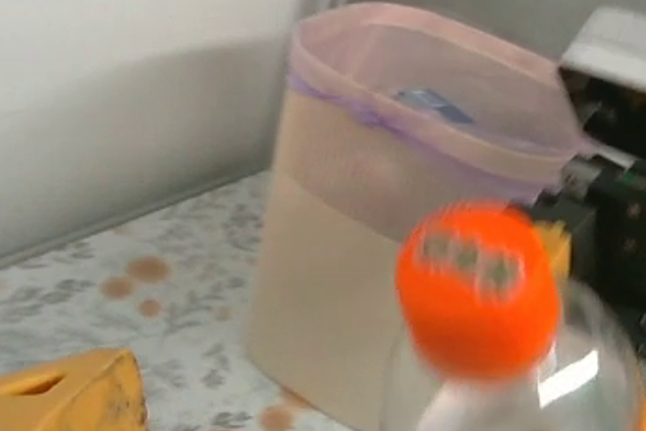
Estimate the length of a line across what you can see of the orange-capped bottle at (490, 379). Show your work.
Real size ~ 6.1 cm
Opposite edges: (388, 370), (641, 394)
Apparent size = sqrt((641 - 388)**2 + (394 - 370)**2) = 254 px
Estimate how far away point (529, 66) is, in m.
0.697
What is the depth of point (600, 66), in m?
0.199
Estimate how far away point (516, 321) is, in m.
0.137
